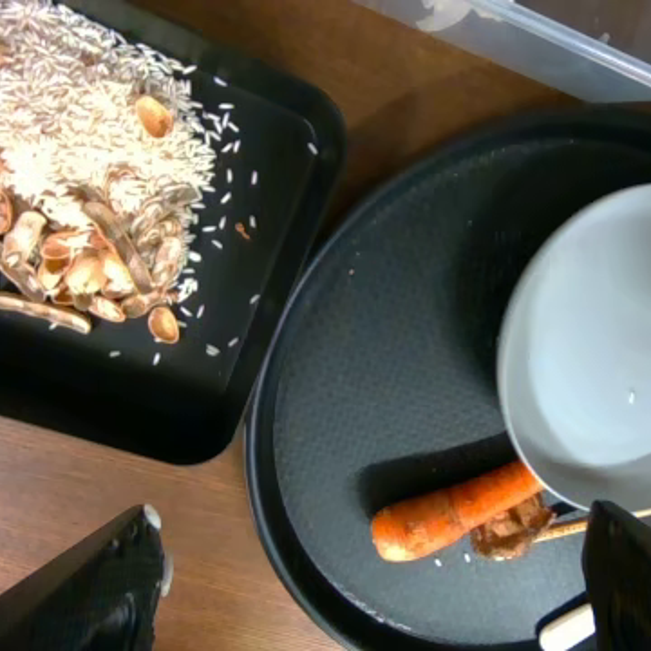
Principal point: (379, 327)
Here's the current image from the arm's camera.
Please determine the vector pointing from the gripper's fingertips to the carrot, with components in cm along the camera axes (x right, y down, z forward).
[2.9, 7.8, 23.9]
